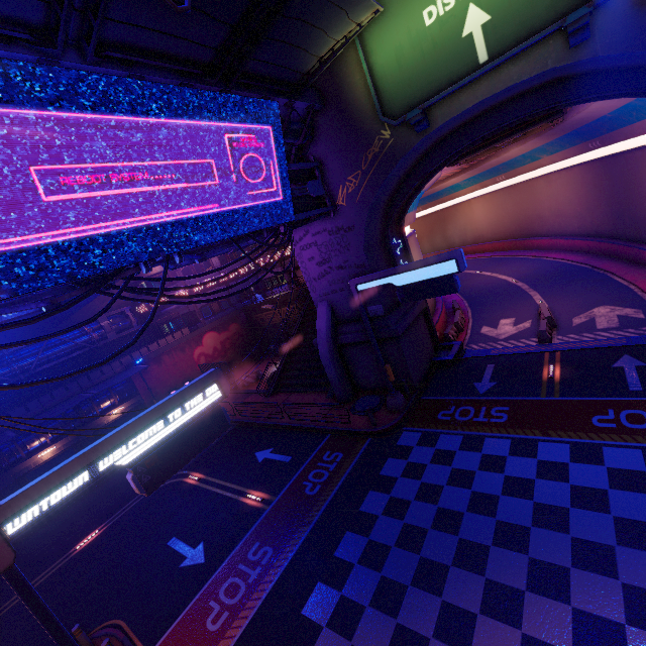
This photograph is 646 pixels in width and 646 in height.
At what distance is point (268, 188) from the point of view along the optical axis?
12.5m

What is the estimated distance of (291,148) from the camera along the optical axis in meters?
15.9

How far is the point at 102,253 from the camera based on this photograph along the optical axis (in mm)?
8117

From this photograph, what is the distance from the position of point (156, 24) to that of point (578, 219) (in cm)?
3521

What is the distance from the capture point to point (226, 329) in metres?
36.5

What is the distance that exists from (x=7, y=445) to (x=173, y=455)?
2412 centimetres

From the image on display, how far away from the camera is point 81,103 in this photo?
7.34 metres

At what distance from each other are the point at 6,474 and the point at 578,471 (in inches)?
1276

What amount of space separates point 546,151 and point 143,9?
111 ft

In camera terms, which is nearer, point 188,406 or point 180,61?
point 188,406

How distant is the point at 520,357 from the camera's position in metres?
17.6

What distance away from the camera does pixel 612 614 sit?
7.00m

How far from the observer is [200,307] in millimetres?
34594

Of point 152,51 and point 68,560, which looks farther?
point 68,560

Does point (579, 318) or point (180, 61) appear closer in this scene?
point (180, 61)

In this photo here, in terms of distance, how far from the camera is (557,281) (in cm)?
2594

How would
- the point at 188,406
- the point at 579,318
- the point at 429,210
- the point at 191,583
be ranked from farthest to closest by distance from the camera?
the point at 429,210
the point at 579,318
the point at 191,583
the point at 188,406

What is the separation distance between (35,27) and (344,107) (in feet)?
36.4

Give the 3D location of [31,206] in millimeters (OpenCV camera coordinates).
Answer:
(-6216, -2488, 6895)

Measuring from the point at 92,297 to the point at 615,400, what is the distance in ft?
142

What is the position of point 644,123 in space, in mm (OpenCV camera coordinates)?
(17962, -11138, 18047)

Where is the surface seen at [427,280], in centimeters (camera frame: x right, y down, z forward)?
(437, -179, 1350)

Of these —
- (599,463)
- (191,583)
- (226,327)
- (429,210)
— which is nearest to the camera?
(599,463)
